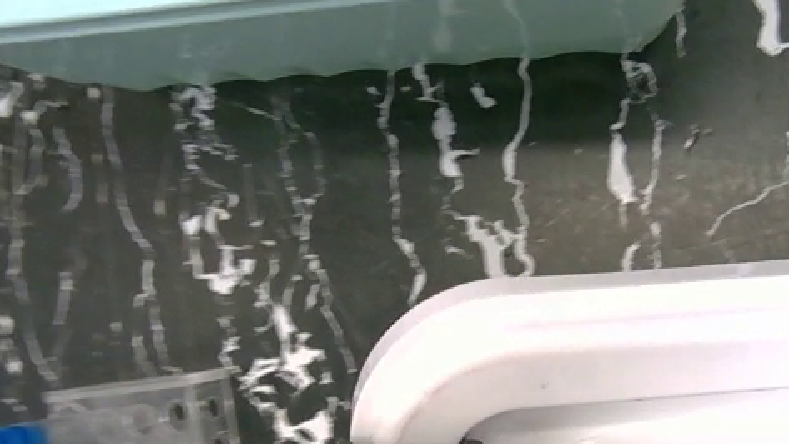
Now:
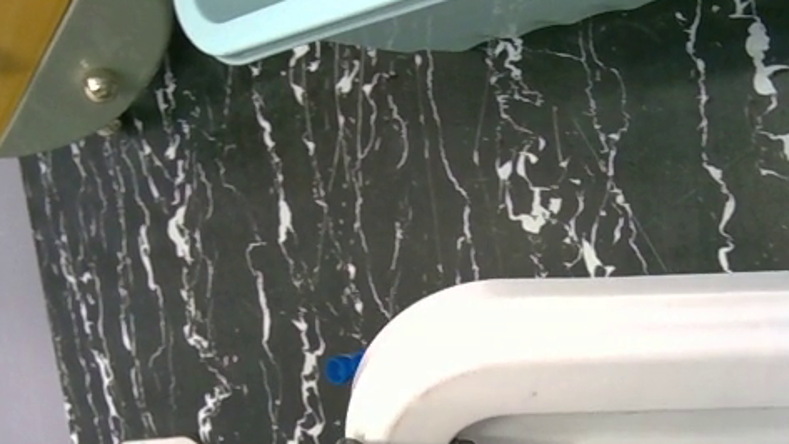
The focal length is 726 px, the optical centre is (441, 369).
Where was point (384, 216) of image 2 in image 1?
[48, 263]
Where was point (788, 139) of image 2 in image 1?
[471, 220]
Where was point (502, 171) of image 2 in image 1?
[189, 225]
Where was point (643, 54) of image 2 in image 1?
[337, 122]
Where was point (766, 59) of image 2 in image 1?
[452, 143]
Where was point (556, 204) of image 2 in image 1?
[248, 265]
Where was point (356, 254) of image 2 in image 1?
[11, 305]
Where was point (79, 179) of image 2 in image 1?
out of view
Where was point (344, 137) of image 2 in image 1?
out of view
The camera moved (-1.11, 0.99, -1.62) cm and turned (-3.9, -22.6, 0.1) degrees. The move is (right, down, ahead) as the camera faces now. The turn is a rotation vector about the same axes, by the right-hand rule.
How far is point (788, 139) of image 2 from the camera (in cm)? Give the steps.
In image 1: (471, 220)
Lens distortion: small
With the camera's turn undone = (471, 220) rotated by (3.9, 22.6, -0.1) degrees = (782, 148)
Disparity in y = 148 - 139 = 9 px, too small to triangulate
Depth ≈ 28.5 cm
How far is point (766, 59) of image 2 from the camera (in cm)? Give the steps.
In image 1: (452, 143)
Lens distortion: small
With the camera's turn undone = (452, 143) rotated by (3.9, 22.6, -0.1) degrees = (760, 63)
Disparity in x = 760 - 766 = -6 px, too small to triangulate
Depth ≈ 28.5 cm
